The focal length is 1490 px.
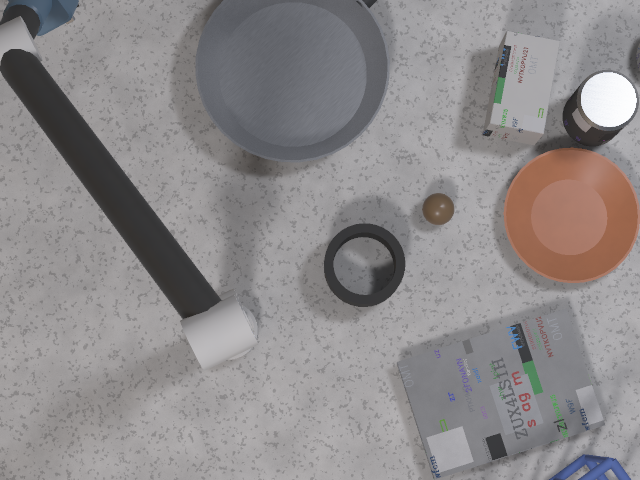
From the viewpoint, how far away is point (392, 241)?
1802 mm

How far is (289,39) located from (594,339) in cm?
53.4

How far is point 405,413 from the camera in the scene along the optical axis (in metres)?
1.82

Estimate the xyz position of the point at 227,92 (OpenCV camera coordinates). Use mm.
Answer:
(-116, -185, 1868)

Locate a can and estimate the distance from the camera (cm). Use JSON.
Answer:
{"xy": [600, 108], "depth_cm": 176.0}

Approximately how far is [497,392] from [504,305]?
11.1 centimetres

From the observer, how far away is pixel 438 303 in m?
1.84

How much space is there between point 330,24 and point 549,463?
2.004 feet

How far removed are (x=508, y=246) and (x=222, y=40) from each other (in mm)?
441

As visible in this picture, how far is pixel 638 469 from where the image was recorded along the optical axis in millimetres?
1819

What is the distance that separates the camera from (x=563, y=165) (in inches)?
72.85

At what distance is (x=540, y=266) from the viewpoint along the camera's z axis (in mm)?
1828

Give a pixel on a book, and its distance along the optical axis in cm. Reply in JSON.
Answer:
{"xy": [500, 394], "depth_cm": 180.7}

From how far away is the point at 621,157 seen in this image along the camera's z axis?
1.86 m

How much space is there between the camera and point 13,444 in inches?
71.58

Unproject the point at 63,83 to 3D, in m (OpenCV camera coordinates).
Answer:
(-0.323, -0.197, 1.872)
